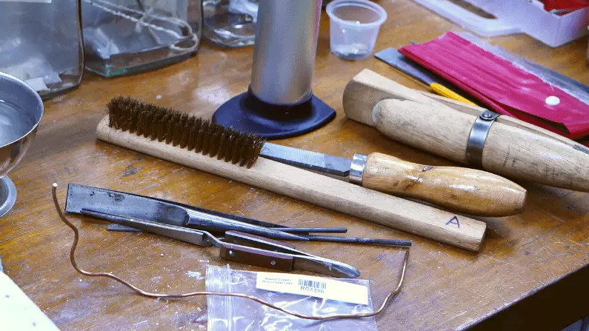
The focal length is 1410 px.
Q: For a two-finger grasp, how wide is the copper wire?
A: 0.002 m
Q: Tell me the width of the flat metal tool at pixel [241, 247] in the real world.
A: 0.016 m
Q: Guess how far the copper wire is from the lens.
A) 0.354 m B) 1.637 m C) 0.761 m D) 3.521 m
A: C
